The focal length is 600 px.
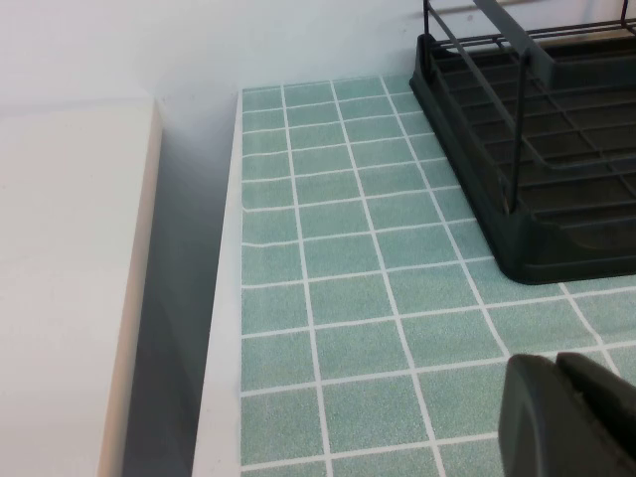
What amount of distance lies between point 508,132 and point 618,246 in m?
0.15

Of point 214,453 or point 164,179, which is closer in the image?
point 214,453

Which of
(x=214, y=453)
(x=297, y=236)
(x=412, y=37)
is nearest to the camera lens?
(x=214, y=453)

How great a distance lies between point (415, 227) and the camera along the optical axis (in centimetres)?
42.2

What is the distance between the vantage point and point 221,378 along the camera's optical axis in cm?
32.8

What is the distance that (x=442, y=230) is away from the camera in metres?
0.42

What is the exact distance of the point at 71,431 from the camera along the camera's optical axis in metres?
0.31

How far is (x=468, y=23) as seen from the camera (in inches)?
23.50

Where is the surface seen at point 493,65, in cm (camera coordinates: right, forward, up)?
(16.7, 58.7, 17.3)

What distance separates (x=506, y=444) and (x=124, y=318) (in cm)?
30.9

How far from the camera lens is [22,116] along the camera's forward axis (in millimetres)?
612

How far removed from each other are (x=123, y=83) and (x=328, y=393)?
0.42m

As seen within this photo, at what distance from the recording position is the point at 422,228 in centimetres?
42.0

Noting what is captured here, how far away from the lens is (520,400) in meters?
0.10

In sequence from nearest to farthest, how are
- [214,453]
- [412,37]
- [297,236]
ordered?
[214,453]
[297,236]
[412,37]

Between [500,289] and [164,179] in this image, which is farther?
[164,179]

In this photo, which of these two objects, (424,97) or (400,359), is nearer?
(400,359)

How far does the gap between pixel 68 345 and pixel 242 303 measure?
104mm

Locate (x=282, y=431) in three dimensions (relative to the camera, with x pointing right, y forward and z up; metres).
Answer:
(-0.019, 0.298, -0.092)

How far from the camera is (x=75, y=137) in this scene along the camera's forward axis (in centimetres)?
56.9

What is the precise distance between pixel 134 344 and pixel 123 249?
0.08 metres

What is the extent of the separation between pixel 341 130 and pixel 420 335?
0.25 meters

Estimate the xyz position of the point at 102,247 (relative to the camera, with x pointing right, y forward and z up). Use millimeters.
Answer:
(-154, 431, -3)
